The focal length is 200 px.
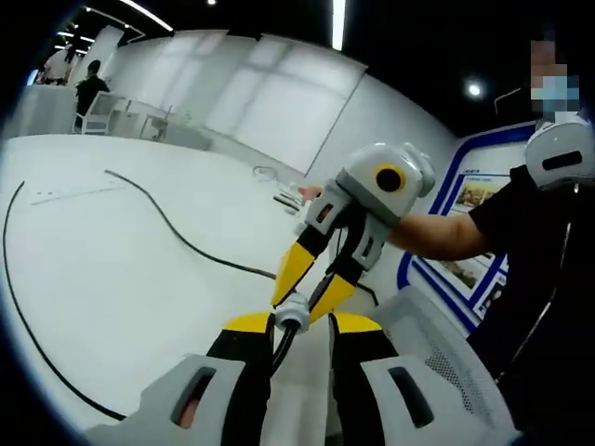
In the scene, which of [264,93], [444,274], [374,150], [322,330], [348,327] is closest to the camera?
[348,327]

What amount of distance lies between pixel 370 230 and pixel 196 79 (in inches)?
141.28

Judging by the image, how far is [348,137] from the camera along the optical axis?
221.4cm

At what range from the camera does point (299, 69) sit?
6.815ft

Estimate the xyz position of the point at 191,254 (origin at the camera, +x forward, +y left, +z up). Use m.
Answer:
(0.322, 0.201, -0.054)

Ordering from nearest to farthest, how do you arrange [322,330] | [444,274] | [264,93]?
[322,330], [444,274], [264,93]

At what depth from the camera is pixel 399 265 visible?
224.3 cm

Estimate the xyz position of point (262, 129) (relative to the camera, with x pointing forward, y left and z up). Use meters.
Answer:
(2.330, 0.498, 1.248)

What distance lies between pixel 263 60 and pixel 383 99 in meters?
1.784

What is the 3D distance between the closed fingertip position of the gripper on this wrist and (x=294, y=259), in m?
0.047

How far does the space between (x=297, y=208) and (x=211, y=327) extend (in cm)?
98.4

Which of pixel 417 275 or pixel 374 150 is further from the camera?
pixel 417 275

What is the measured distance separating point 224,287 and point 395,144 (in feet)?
8.284

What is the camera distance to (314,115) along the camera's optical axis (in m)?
2.219

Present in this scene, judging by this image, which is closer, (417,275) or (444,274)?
(444,274)

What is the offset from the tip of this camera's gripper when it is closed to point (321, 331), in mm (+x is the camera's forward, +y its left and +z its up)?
(197, -33, -130)

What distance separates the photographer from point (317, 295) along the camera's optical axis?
0.143 meters

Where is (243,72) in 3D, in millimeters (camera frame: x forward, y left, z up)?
(2152, 843, 2243)

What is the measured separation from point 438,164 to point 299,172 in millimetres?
1873

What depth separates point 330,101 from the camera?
84.63 inches

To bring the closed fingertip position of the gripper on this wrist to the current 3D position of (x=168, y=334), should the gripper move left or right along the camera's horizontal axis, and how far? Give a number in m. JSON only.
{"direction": "left", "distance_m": 0.156}

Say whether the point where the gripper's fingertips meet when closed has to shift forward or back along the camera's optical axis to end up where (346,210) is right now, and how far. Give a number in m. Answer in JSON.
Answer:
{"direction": "forward", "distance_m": 0.077}

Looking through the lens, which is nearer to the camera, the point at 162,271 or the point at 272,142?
the point at 162,271

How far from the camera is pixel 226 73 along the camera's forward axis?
7.125 ft

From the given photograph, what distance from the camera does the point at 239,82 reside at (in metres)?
2.195

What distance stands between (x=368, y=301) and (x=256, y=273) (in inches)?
92.70

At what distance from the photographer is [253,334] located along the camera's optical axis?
79 millimetres
